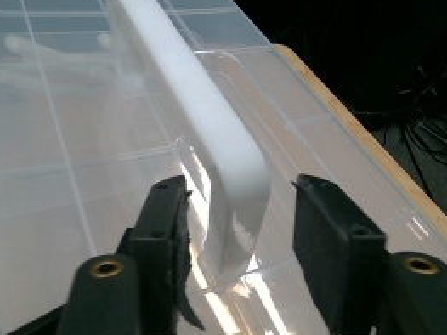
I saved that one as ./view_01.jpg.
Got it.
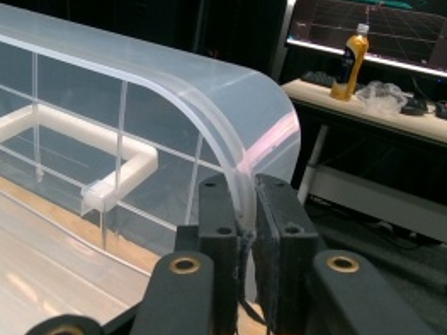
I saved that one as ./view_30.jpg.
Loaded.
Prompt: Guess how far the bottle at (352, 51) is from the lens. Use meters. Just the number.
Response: 1.12

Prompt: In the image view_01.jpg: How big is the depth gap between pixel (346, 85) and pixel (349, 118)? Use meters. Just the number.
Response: 1.10

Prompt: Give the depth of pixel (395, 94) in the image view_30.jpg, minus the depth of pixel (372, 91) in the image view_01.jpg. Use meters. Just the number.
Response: -0.44

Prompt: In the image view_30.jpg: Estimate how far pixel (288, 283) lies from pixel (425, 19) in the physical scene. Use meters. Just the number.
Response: 1.47

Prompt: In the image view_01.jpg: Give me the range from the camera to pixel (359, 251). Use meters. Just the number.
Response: 0.07

